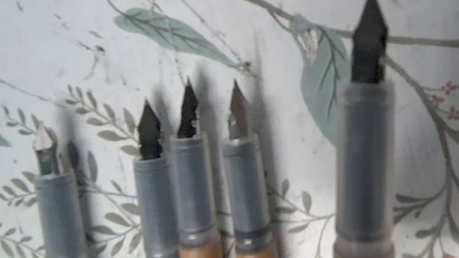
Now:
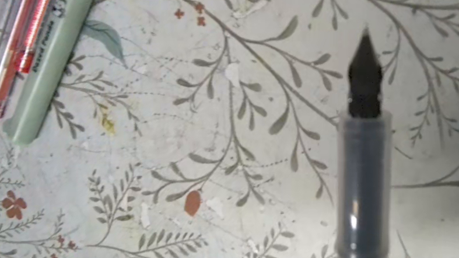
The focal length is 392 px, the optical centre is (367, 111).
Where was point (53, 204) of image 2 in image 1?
out of view
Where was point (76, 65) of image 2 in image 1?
out of view
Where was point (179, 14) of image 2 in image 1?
out of view
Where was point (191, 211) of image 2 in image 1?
out of view
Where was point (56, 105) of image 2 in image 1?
out of view
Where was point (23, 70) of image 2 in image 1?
out of view
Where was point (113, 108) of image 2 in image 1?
out of view
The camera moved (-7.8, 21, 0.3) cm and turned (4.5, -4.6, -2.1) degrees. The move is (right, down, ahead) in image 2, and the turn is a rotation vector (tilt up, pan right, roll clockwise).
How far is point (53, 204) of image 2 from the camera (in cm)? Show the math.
In image 1: out of view, so can't triangulate
Depth by eye ≈ 18.7 cm
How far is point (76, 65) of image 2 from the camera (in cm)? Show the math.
In image 1: out of view, so can't triangulate
Depth by eye ≈ 17.7 cm
